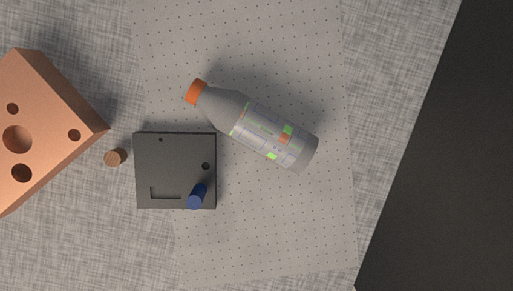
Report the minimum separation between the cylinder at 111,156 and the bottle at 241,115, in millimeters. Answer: 107 mm
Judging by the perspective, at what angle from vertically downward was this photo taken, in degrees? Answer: 12 deg
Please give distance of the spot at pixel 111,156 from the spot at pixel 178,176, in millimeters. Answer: 84 mm
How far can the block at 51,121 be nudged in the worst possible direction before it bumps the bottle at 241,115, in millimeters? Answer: 107 mm
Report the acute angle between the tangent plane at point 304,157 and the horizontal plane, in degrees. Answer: 2 deg
